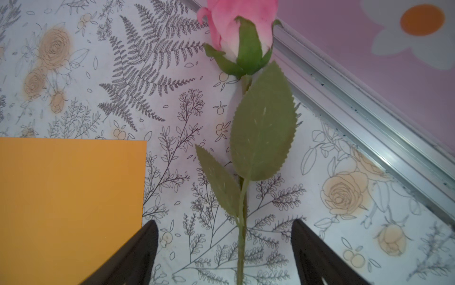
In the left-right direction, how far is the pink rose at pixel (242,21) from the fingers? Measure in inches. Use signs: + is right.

+0.4

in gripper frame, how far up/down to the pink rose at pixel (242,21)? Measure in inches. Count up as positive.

+4.0

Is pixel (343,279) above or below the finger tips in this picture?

Below

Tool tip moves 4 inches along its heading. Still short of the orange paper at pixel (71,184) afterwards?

No

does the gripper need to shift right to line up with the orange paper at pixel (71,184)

No

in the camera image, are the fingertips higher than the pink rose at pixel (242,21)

No

